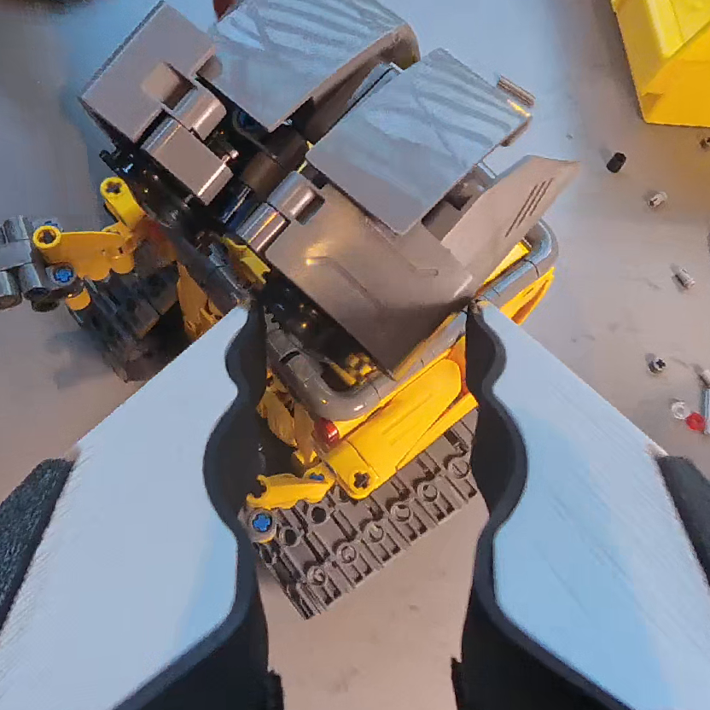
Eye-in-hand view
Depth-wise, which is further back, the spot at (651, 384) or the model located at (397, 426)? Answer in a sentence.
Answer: Between the spot at (651, 384) and the model located at (397, 426), the greater distance from the camera belongs to the spot at (651, 384).
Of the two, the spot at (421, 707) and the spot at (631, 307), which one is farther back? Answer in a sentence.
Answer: Between the spot at (631, 307) and the spot at (421, 707), the one that lies farther from the camera is the spot at (631, 307).
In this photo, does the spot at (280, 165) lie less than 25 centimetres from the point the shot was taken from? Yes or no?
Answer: yes
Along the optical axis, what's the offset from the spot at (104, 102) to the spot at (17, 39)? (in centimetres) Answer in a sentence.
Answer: The extra depth of the spot at (17, 39) over the spot at (104, 102) is 22 centimetres.
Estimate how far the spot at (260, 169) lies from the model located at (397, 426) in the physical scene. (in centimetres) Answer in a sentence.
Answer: The straight-line distance between the model located at (397, 426) and the spot at (260, 169) is 7 centimetres.
